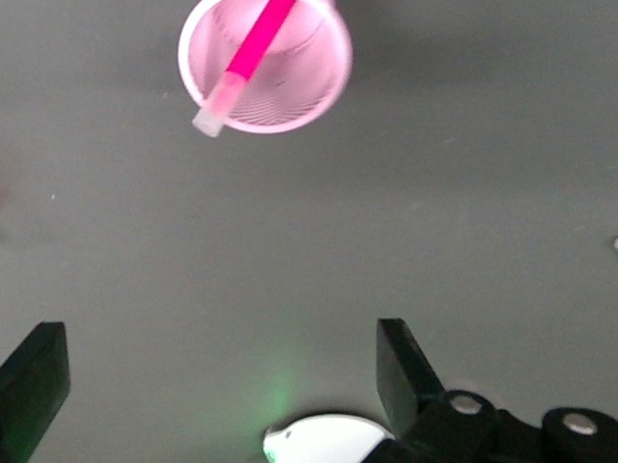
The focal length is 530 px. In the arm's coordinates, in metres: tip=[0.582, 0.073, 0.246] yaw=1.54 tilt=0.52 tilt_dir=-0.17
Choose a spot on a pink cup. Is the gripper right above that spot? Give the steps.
Pink cup: at (315, 82)
Where the gripper would land: (270, 39)
Error right in the picture: about 0.030 m
Error up in the picture: about 0.000 m
Picture right, in the arm's axes = (cos(yaw), sin(yaw)) = (cos(1.54), sin(1.54)) = (0.031, 1.000)
Picture up, in the arm's axes = (-sin(yaw), cos(yaw)) = (-1.000, 0.031)
Move = error right * picture right + error up * picture up = 0.030 * (0.031, 1.000) + 0.000 * (-1.000, 0.031) = (0.001, 0.030) m
Goal = tip + move = (0.582, 0.073) + (0.001, 0.030) = (0.583, 0.103) m
Length of the move = sqrt(0.001^2 + 0.030^2) = 0.030 m
Lined up (within 0.02 m)? 0.030 >= 0.02, so no
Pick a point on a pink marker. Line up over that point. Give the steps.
Pink marker: at (258, 47)
Where the gripper would land: (270, 39)
Error right in the picture: about -0.004 m
Error up in the picture: about 0.022 m
Picture right, in the arm's axes = (cos(yaw), sin(yaw)) = (cos(1.54), sin(1.54)) = (0.031, 1.000)
Picture up, in the arm's axes = (-sin(yaw), cos(yaw)) = (-1.000, 0.031)
Move = error right * picture right + error up * picture up = -0.004 * (0.031, 1.000) + 0.022 * (-1.000, 0.031) = (-0.022, -0.003) m
Goal = tip + move = (0.582, 0.073) + (-0.022, -0.003) = (0.560, 0.070) m
Length of the move = sqrt((-0.022)^2 + (-0.003)^2) = 0.022 m
Lined up before the move (within 0.02 m)? 0.022 >= 0.02, so no
